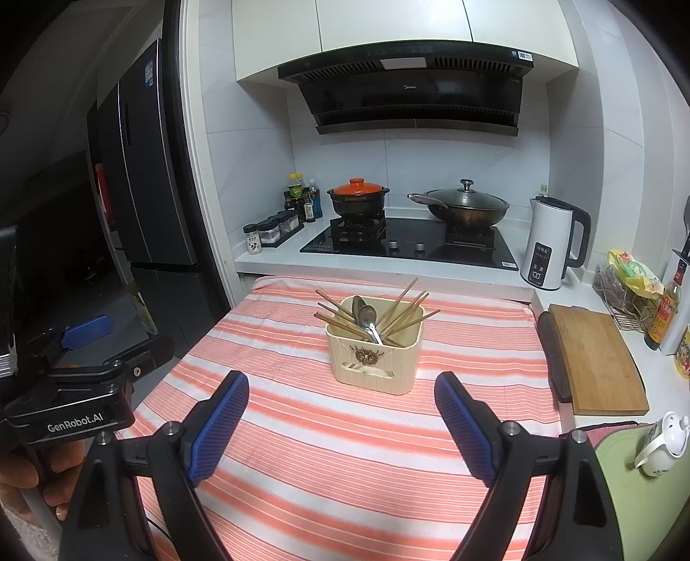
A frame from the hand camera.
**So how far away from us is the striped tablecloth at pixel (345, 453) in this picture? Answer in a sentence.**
In this image, the depth of the striped tablecloth at pixel (345, 453) is roughly 0.377 meters.

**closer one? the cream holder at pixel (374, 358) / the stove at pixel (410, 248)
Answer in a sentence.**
Weighing the cream holder at pixel (374, 358) against the stove at pixel (410, 248) for camera distance, the nearer is the cream holder.

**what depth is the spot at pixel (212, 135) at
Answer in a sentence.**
Judging by eye, the spot at pixel (212, 135) is 0.733 meters from the camera.

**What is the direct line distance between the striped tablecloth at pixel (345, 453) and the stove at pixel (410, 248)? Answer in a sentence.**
The straight-line distance between the striped tablecloth at pixel (345, 453) and the stove at pixel (410, 248) is 0.692 meters.

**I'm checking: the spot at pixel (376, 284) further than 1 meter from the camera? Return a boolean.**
False

